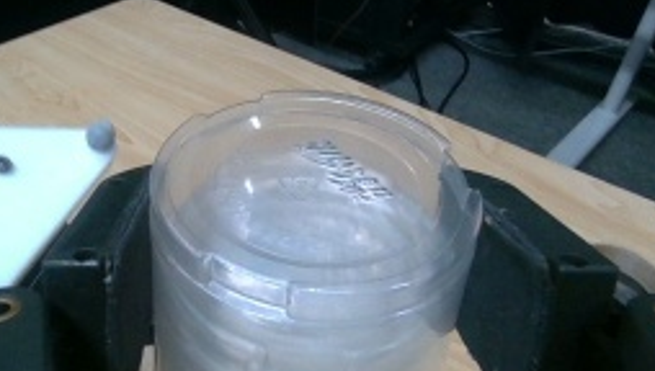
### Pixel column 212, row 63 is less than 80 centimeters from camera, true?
Yes.

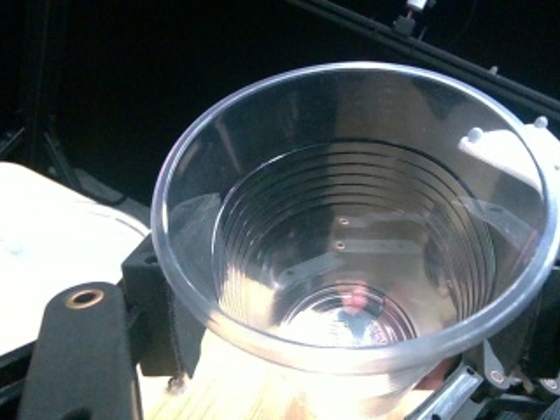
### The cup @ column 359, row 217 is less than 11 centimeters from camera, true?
No.

